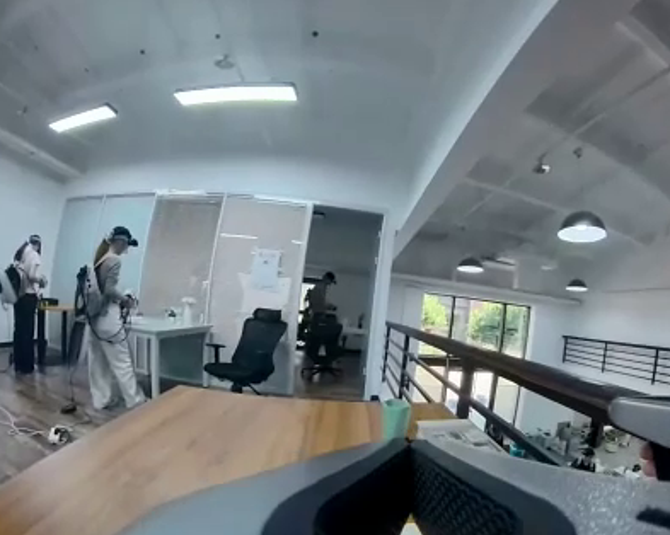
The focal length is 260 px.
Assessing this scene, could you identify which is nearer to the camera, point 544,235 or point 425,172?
point 425,172

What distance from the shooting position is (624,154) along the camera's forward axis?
1.93 meters

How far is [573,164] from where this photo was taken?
8.321ft

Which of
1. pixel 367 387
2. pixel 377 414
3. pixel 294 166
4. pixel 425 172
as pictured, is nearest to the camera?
pixel 377 414

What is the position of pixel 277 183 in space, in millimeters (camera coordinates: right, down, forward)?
(-729, -1037, 3277)

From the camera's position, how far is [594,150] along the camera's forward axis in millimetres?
2141

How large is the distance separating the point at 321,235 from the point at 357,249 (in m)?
0.83

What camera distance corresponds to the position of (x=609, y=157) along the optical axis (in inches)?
81.59

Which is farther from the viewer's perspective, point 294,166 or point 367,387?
point 294,166

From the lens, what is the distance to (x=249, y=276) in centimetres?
311.3

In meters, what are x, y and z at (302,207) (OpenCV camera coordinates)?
(-0.398, -0.729, 3.224)

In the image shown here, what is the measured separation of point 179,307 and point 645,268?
8202 millimetres

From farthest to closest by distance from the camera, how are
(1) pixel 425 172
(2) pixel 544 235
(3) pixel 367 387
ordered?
(2) pixel 544 235 > (3) pixel 367 387 > (1) pixel 425 172

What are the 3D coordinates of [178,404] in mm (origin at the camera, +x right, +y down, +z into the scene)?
(-514, 396, 717)

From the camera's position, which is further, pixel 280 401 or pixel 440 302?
pixel 440 302

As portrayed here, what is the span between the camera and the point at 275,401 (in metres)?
0.82

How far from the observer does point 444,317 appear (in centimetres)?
599.7

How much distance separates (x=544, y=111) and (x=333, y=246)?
14.808 ft

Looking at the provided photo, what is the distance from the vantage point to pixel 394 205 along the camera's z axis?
314.6cm

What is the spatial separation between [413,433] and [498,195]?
4.53 m

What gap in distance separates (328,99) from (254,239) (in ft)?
6.09

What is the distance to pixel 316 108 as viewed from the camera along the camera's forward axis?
314.2cm

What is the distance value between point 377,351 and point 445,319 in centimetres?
387.3
